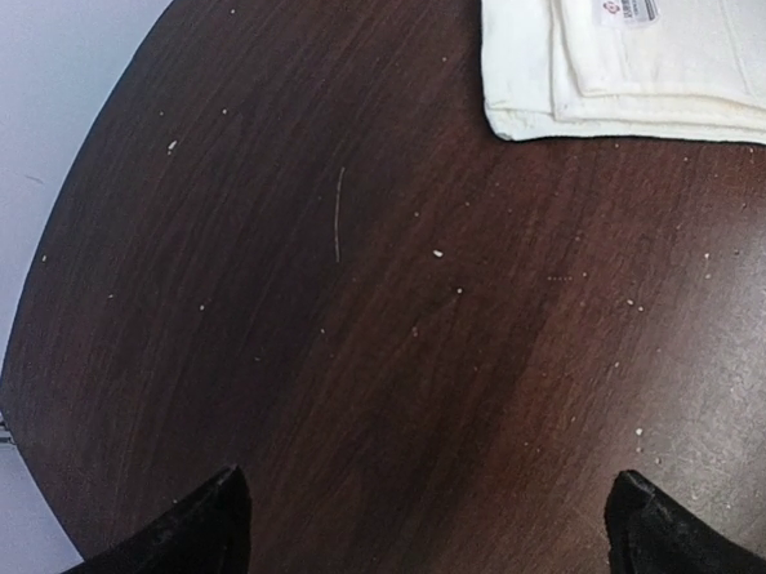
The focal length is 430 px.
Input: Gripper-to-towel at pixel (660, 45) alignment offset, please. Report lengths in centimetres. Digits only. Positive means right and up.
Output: (+12.4, +12.3)
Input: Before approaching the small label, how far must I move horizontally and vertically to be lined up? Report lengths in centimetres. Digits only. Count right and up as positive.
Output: (+10.6, +14.3)
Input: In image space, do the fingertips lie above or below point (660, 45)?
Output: below
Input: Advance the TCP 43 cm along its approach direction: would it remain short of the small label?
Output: no
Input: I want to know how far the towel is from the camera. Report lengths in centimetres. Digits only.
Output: 18.6
